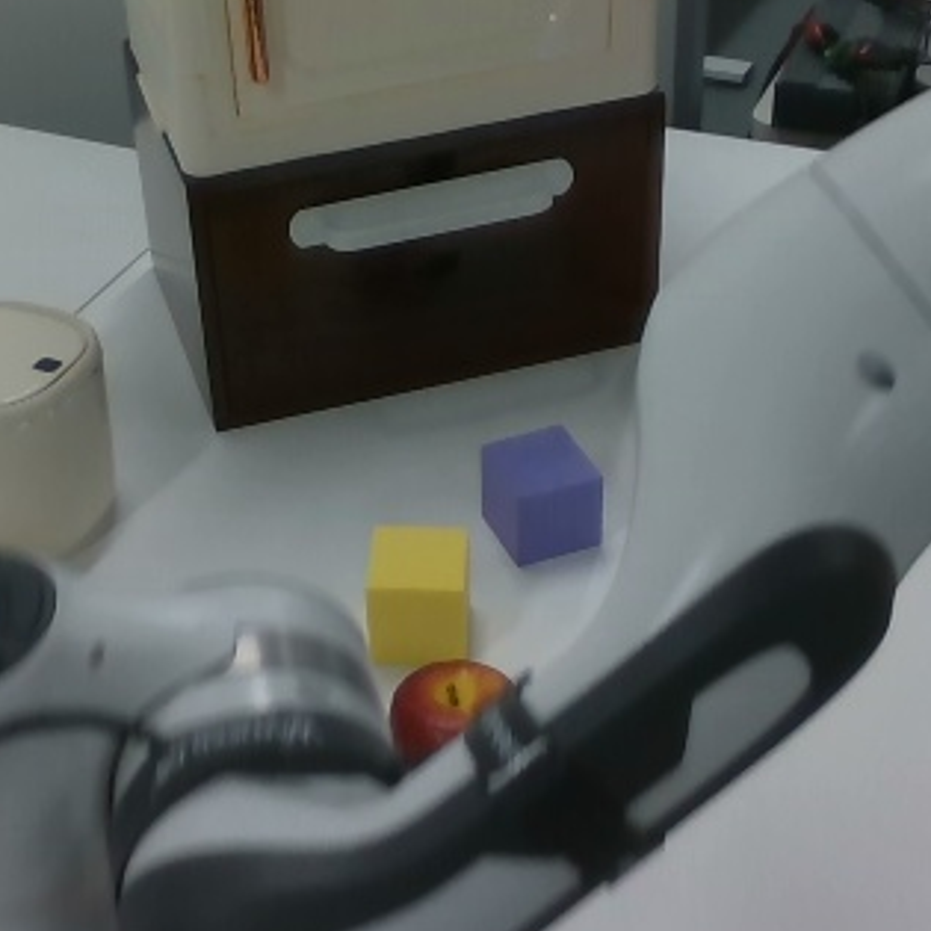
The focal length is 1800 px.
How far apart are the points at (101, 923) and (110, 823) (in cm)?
3.9
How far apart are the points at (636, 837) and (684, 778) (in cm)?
2.3
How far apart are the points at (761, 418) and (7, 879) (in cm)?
27.4
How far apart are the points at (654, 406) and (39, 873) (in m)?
0.244
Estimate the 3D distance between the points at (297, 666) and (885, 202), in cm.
23.1
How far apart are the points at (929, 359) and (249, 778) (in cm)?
23.0
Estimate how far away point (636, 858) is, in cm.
51.5
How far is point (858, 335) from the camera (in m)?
0.501
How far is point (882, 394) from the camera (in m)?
0.500
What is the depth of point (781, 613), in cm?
48.8
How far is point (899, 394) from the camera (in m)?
0.500
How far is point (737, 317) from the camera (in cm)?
52.0
